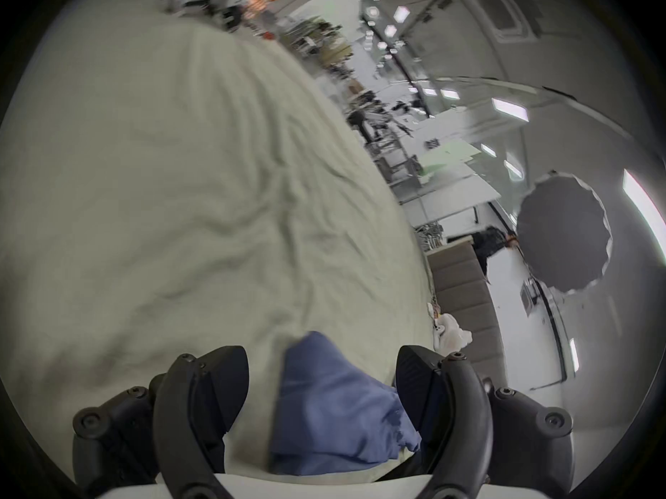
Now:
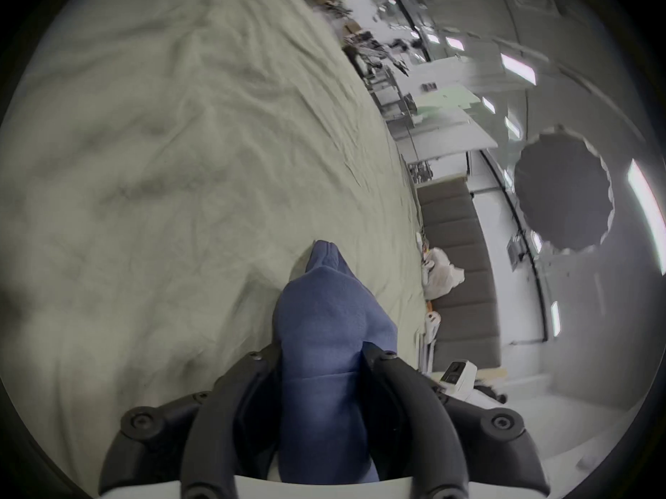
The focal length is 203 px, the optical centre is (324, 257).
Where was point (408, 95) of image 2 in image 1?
[414, 156]
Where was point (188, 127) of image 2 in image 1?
[309, 302]
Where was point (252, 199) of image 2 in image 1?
[337, 333]
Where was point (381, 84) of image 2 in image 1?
[388, 148]
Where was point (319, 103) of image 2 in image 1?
[357, 234]
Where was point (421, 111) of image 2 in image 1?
[427, 170]
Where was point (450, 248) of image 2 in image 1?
[459, 311]
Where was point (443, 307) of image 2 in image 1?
hidden
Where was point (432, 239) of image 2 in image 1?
[443, 303]
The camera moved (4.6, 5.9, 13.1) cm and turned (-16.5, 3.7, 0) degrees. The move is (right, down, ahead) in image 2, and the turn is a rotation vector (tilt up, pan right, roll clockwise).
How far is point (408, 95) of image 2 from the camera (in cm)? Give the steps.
Match in image 1: (414, 156)
Lens distortion: too large to triangulate
Depth by eye ≈ 261.8 cm
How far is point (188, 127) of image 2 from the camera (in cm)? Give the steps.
Match in image 1: (309, 302)
Lens distortion: too large to triangulate
Depth by eye ≈ 8.1 cm
